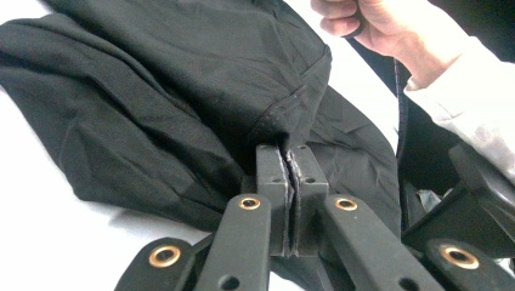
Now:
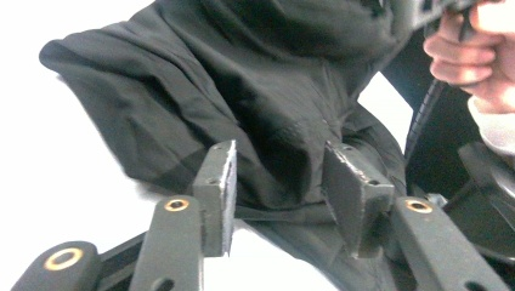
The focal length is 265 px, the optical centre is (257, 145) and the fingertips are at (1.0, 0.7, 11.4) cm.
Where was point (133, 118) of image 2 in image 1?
[81, 127]
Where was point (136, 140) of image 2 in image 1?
[87, 152]
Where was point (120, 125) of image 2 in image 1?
[69, 137]
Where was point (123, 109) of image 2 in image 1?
[70, 118]
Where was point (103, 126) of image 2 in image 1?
[50, 141]
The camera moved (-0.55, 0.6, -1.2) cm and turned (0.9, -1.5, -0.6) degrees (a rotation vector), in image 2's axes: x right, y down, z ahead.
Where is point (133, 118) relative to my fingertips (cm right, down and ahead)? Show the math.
Same point in image 1: (81, 127)
Lens distortion: small
Without the rotation = (81, 127) rotated by (-0.9, 1.5, 0.6) degrees = (91, 130)
Parallax in x = 91 - 133 = -42 px
Pixels from centre = 91 - 257 = -166 px
Depth = (focal length · move right - pixels from centre · move ahead) / parallax = (265 · (-0.55) - (-166) · (-1.2)) / (-42) = (-145.75 - 199.2) / (-42) = -344.95 / (-42) = 8.2 cm
Right of the camera = (x - centre x) · depth / focal length = (133 - 257) · 8.2 / 265 = -3.8 cm
Down from the camera = (y - centre y) · depth / focal length = (118 - 145) · 8.2 / 265 = -0.8 cm
Offset = (right, down, depth) - fingertips = (-3.8, -0.8, 8.2) - (1.0, 0.7, 11.4) = (-4.8, -1.5, -3.2) cm
Between the fingers? no
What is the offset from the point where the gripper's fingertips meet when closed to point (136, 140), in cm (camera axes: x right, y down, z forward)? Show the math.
Same point in image 1: (87, 152)
Lens distortion: small
Without the rotation = (87, 152) rotated by (-0.9, 1.5, 0.6) degrees = (96, 154)
Parallax in x = 96 - 136 = -40 px
Pixels from centre = 96 - 257 = -161 px
Depth = (focal length · move right - pixels from centre · move ahead) / parallax = (265 · (-0.55) - (-161) · (-1.2)) / (-40) = (-145.75 - 193.2) / (-40) = -338.95 / (-40) = 8.5 cm
Right of the camera = (x - centre x) · depth / focal length = (136 - 257) · 8.5 / 265 = -3.9 cm
Down from the camera = (y - centre y) · depth / focal length = (140 - 145) · 8.5 / 265 = -0.2 cm
Offset = (right, down, depth) - fingertips = (-3.9, -0.2, 8.5) - (1.0, 0.7, 11.4) = (-4.9, -0.9, -2.9) cm
Between the fingers? maybe
